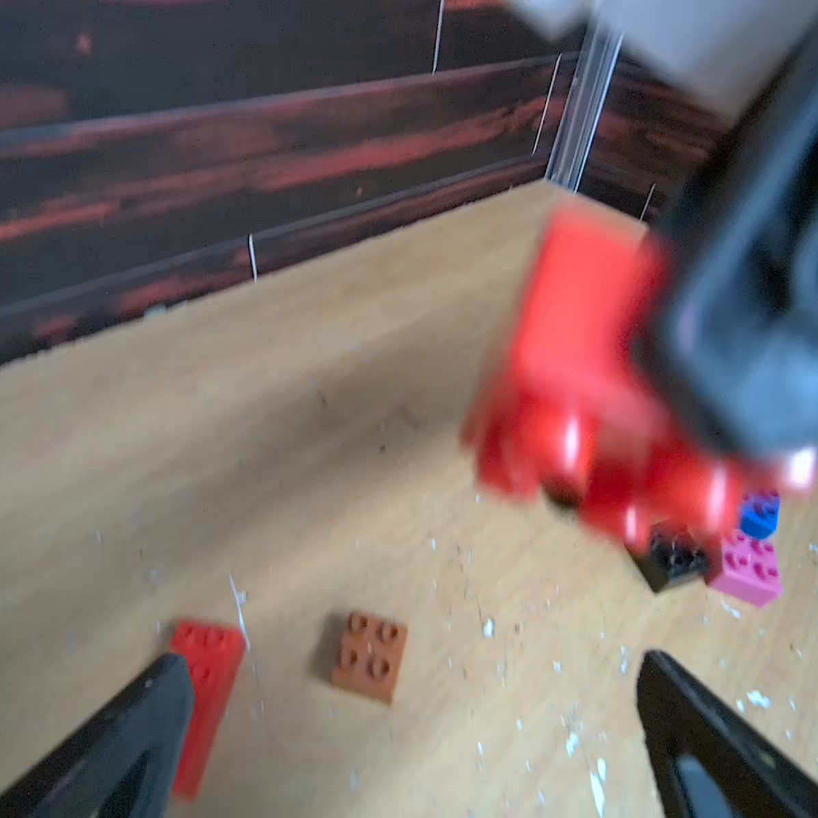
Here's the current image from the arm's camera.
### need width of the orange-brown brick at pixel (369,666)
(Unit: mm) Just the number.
31

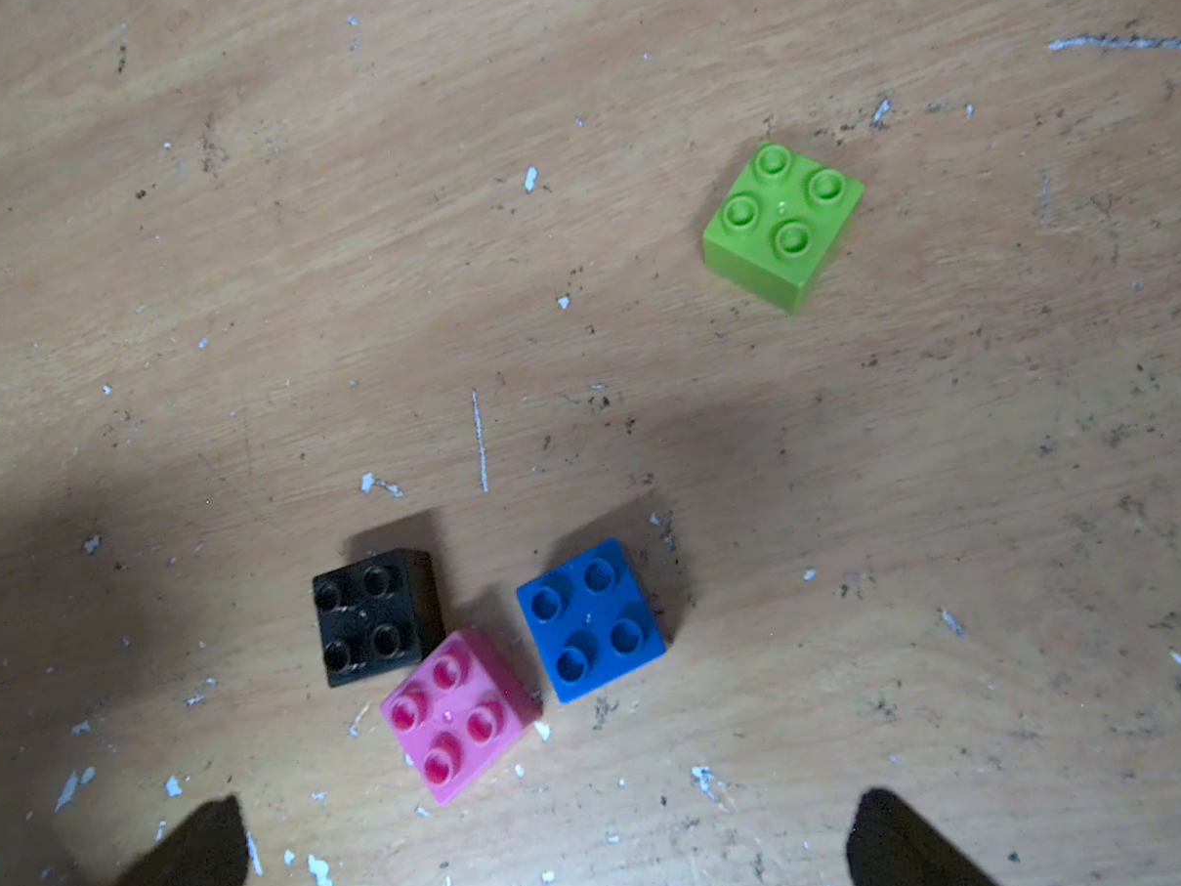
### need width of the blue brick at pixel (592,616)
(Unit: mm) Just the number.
32

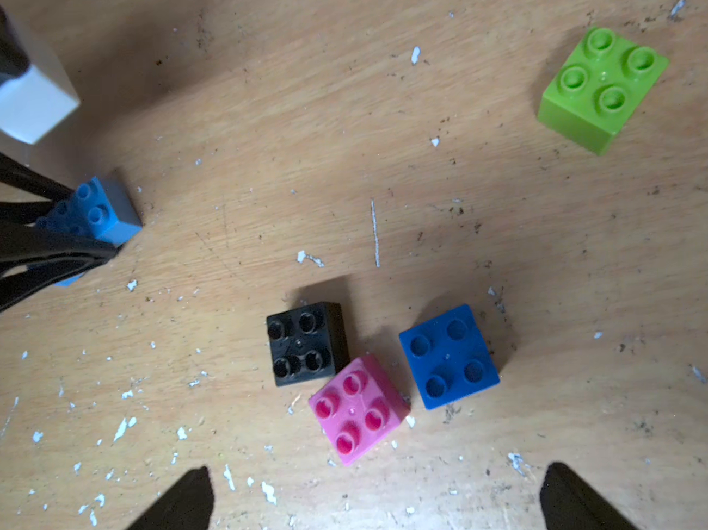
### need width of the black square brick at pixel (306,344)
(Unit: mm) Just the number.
35

